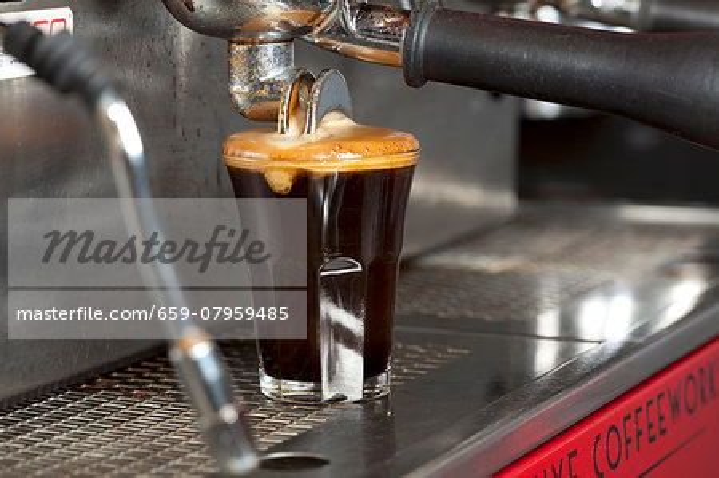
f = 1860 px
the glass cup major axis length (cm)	9.2
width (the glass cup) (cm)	5.7
